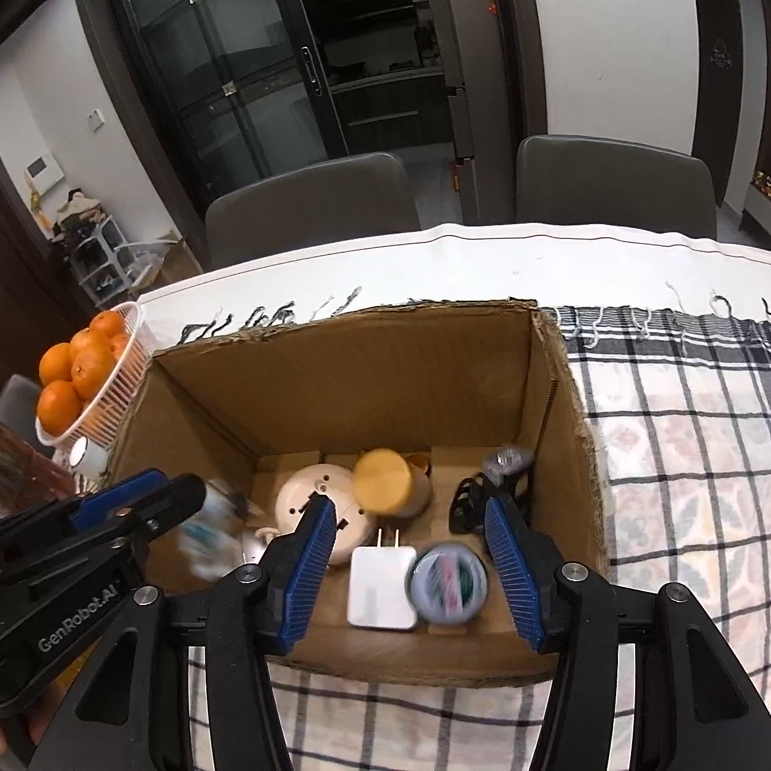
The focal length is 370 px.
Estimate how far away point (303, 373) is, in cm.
20.5
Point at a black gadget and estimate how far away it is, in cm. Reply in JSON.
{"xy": [472, 502], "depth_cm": 21.9}
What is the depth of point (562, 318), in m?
0.34
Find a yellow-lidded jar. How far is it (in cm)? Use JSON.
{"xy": [389, 482], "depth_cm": 22.1}
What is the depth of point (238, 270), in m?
0.53
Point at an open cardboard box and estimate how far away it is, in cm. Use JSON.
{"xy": [344, 380], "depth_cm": 20.9}
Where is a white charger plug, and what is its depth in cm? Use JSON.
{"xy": [380, 585], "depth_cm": 21.4}
